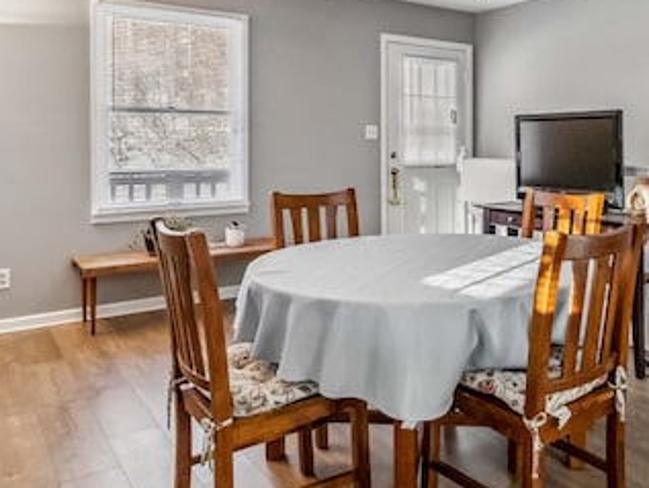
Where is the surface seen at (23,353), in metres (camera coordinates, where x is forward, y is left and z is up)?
(3.99, 1.63, -0.58)

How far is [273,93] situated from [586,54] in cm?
253

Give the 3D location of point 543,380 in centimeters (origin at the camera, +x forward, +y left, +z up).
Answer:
(165, -58, -36)

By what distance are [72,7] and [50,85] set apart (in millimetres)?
526

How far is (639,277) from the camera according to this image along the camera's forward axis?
9.71 ft

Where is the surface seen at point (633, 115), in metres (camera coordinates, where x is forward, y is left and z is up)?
(4.42, -2.35, 0.97)

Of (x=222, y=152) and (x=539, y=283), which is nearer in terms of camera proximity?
(x=539, y=283)

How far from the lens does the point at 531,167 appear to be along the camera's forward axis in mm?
3967

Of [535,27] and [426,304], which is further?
[535,27]

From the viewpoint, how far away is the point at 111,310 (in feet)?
15.4

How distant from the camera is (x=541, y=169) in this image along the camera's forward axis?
3882 mm

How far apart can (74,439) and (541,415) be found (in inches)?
78.0

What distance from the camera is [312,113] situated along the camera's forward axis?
5.17 metres

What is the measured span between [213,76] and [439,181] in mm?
2236

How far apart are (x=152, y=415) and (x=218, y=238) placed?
2.09 meters

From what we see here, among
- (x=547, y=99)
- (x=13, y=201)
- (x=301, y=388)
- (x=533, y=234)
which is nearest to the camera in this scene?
(x=301, y=388)

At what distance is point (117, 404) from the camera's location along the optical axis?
3.19 meters

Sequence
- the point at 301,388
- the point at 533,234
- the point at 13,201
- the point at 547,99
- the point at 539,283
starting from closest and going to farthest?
the point at 539,283, the point at 301,388, the point at 533,234, the point at 13,201, the point at 547,99

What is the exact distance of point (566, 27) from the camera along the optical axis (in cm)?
487

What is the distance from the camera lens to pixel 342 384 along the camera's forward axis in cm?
180

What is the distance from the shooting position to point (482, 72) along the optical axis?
230 inches

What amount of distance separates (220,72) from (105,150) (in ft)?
3.19

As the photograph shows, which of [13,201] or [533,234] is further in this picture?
[13,201]
